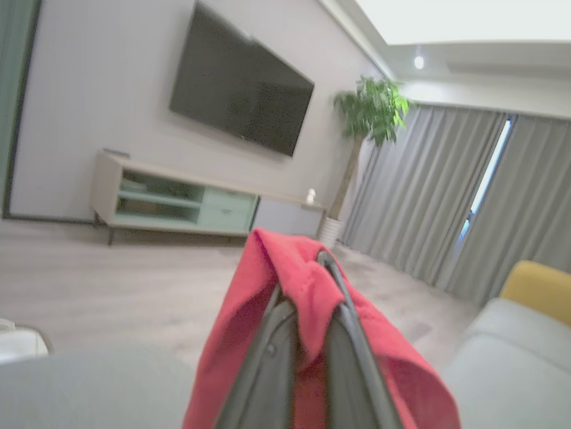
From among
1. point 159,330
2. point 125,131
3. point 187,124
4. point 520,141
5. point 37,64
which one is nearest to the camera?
point 159,330

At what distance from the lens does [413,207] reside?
3.433 meters

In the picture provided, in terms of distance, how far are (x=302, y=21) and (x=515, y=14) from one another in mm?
1622

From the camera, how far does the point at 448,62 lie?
3.054 meters

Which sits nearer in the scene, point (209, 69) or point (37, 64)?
point (37, 64)

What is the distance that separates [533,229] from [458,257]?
73.0cm

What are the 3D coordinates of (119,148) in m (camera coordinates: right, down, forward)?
(-1.056, -0.415, 1.977)

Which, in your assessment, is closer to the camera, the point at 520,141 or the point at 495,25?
the point at 495,25

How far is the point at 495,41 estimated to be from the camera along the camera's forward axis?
2432mm

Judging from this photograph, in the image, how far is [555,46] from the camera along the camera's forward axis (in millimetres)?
2224

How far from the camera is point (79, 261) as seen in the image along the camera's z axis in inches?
58.92

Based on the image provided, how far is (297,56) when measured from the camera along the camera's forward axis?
8.740ft

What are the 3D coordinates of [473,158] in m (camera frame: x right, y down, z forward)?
(2.035, -0.614, 3.079)

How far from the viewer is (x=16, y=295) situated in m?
1.110

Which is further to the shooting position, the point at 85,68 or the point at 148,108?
the point at 148,108

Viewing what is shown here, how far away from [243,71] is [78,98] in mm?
1073

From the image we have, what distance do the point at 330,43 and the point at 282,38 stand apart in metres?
0.614

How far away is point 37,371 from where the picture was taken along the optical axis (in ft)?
1.361

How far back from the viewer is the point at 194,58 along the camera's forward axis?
2015 mm

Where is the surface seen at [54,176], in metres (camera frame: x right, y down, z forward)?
(-1.342, -0.220, 1.798)

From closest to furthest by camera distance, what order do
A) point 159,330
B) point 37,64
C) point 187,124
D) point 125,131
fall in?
point 159,330, point 37,64, point 125,131, point 187,124

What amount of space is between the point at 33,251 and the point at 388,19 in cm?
313.3

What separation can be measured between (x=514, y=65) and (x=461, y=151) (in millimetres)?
900
